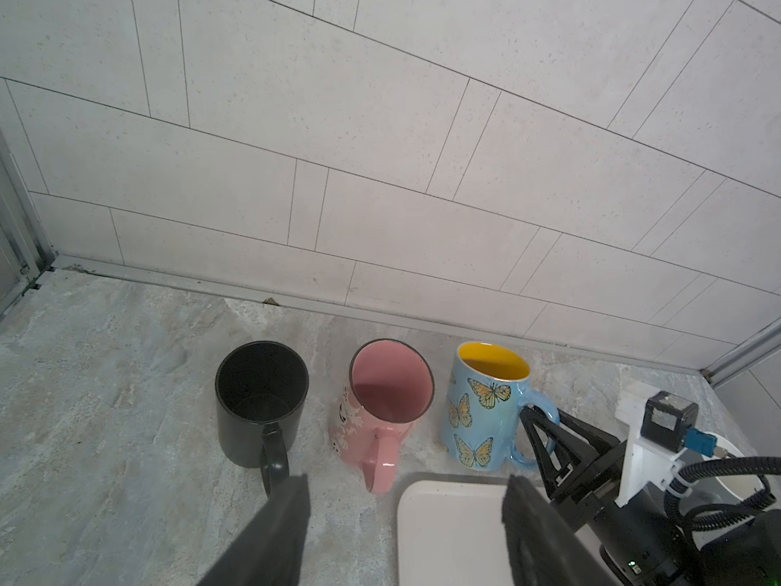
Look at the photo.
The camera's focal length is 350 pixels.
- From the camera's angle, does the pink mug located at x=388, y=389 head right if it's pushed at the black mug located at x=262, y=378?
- no
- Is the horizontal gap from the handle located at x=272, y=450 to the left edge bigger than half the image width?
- no
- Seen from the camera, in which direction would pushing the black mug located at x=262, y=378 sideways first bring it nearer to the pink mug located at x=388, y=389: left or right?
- right
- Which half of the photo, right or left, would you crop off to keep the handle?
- right
